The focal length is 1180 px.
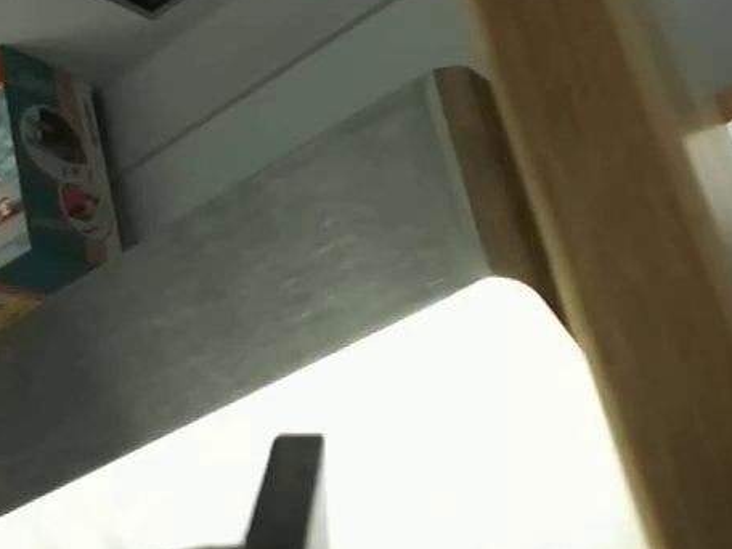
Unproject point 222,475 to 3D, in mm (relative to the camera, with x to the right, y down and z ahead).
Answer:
(-51, 73, 422)

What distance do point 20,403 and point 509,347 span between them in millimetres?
210

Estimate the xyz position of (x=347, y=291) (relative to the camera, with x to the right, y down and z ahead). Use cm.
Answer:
(-0.6, 0.6, 37.8)

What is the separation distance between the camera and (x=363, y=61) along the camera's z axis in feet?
3.68

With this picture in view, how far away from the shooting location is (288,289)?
1.293 ft

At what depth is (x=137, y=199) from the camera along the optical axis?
4.172 ft

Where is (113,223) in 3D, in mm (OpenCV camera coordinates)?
(-260, -51, 1228)

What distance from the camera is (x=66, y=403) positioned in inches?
17.73

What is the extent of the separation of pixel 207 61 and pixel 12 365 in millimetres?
802

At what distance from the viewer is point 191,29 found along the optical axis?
1252mm

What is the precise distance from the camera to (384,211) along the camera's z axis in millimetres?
376

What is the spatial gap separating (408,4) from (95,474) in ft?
2.47

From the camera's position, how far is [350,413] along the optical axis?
0.39 meters

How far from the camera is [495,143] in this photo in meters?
0.38

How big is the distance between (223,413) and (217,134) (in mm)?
847

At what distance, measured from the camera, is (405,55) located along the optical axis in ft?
3.60

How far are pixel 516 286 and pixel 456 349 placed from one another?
0.03 meters
